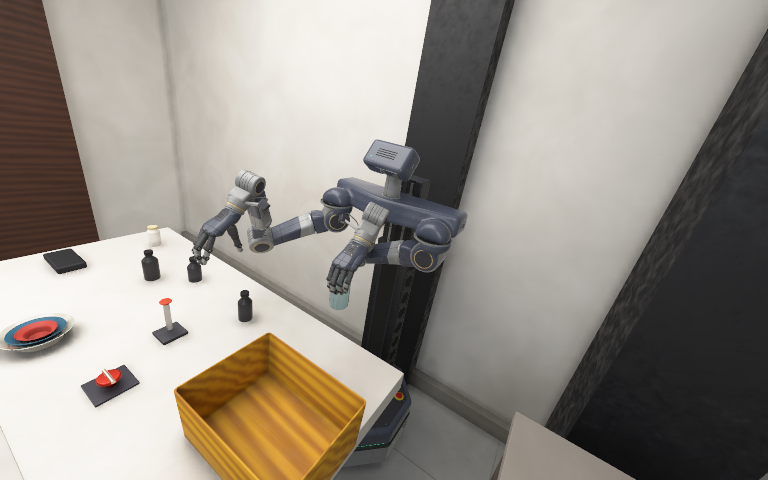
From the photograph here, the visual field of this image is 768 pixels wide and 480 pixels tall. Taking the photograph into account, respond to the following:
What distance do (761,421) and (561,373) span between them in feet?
2.091

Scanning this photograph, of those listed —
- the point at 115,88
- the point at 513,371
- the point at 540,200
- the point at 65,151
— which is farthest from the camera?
the point at 115,88

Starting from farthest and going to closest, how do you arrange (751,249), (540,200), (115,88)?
1. (115,88)
2. (540,200)
3. (751,249)

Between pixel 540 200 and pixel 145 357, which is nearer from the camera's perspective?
pixel 145 357

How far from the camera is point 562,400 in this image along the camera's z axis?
4.595 feet

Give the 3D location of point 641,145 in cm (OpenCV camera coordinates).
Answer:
(91.5, -33.6, 106.4)

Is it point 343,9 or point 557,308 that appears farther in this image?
point 343,9

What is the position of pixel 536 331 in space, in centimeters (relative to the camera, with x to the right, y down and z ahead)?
(73.0, 43.8, 143.5)

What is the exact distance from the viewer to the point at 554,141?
1199 mm

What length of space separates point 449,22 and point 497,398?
1.829m

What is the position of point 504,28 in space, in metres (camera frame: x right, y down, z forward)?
(0.466, -0.817, 1.158)

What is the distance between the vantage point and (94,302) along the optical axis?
1.089 m

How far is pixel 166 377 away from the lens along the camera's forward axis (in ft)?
2.847

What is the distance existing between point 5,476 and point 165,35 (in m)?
2.938

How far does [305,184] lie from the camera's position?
200.0 centimetres

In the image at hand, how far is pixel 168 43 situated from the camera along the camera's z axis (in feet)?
7.888

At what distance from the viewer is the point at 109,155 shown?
2.372 m

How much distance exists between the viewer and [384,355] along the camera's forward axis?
1.478 meters

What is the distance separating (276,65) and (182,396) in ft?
6.147

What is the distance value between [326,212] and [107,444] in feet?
2.798

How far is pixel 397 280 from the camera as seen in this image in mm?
1313

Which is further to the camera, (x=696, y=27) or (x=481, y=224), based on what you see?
(x=481, y=224)

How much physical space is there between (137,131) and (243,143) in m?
1.028
